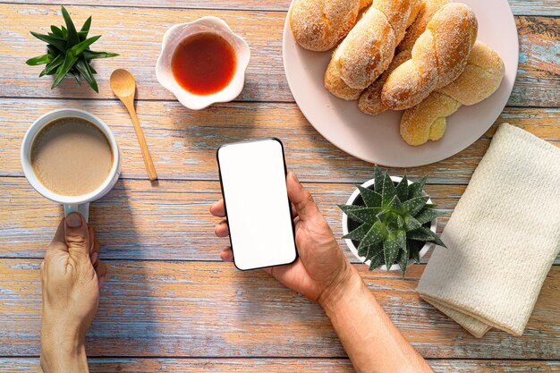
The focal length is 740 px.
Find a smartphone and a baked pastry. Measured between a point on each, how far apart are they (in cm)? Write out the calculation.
Smartphone: pixel (257, 203), depth ≈ 82.1 cm
Baked pastry: pixel (453, 97), depth ≈ 82.9 cm
Offset across the image ≈ 24.9 cm
Depth offset = 82.9 − 82.1 = 0.8 cm
Distance = √(offset across the image² + depth offset²) = √(24.9² + 0.8²) = 24.9 cm
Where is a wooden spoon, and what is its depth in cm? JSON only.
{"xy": [127, 98], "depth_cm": 86.2}
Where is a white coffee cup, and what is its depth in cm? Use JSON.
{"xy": [59, 198], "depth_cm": 79.5}
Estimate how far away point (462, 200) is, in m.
0.871
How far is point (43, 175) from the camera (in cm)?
81.0
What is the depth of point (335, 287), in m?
0.837
